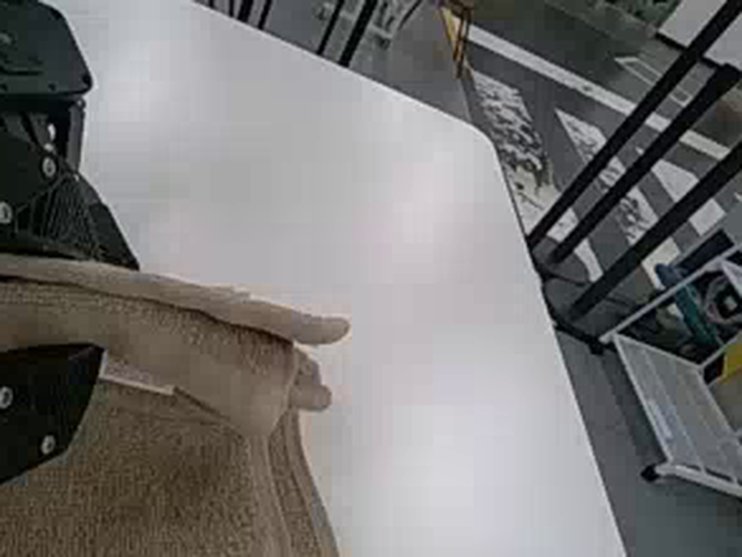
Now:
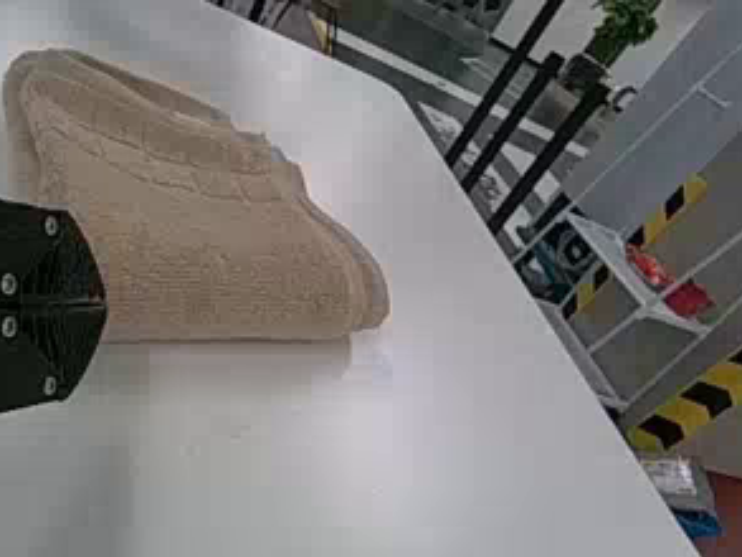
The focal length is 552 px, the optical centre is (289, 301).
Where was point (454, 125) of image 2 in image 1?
[596, 136]
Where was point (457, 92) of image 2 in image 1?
[605, 98]
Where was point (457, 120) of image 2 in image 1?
[600, 131]
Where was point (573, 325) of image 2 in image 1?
[716, 391]
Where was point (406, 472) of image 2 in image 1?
out of view
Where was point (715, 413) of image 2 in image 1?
out of view
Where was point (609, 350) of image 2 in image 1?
out of view
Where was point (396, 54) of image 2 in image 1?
[538, 54]
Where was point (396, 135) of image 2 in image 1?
[466, 210]
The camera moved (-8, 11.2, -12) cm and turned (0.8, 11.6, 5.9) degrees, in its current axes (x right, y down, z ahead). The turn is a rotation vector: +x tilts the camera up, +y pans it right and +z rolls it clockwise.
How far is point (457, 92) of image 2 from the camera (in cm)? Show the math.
Same point in image 1: (605, 98)
Lens distortion: small
Corrected for the turn = (605, 98) rotated by (-0.8, -11.6, -5.9) degrees = (450, 100)
Parallax in y = 100 − 92 = 8 px, too small to triangulate
Estimated depth ≈ 527.7 cm
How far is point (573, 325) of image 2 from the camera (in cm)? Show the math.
Same point in image 1: (716, 391)
Lens distortion: small
Corrected for the turn = (716, 391) rotated by (-0.8, -11.6, -5.9) degrees = (567, 354)
Parallax in y = 354 − 325 = 29 px
Pixels from centre = 354 − 301 = 53 px
Depth = (focal length × move down − pixels from centre × move ahead) ÷ parallax = (552 × 11.2 − 53 × (-12)) ÷ 29 = (6182.4 − (-636)) ÷ 29 = 6818.4 ÷ 29 = 235.1 cm
